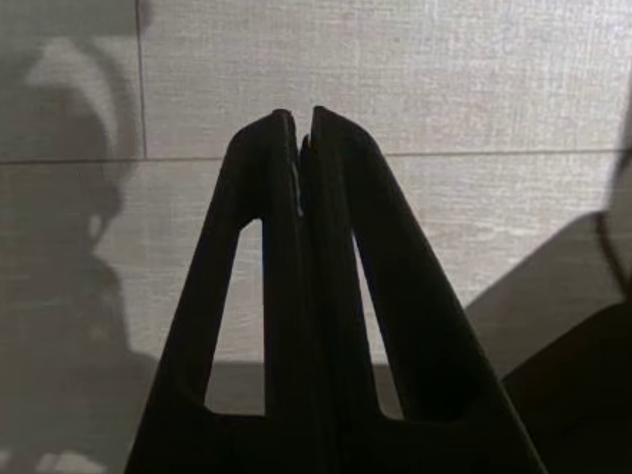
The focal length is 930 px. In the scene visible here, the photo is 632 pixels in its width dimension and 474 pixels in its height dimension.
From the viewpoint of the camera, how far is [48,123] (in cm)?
44.5

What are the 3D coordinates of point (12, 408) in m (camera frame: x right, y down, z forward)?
(-0.169, 0.095, 0.515)

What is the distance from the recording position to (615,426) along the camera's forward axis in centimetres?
54.4

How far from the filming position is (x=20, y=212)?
464 mm

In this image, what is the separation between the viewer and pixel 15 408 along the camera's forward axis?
20.29 inches

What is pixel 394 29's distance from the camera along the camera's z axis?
440 mm

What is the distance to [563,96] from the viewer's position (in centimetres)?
46.1

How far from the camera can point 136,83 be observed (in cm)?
44.0

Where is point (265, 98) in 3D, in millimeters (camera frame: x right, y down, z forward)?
(-24, -68, 449)

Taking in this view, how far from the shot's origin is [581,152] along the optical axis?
0.474 meters

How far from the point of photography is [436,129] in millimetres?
463

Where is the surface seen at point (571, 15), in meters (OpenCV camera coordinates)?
(0.118, -0.105, 0.444)
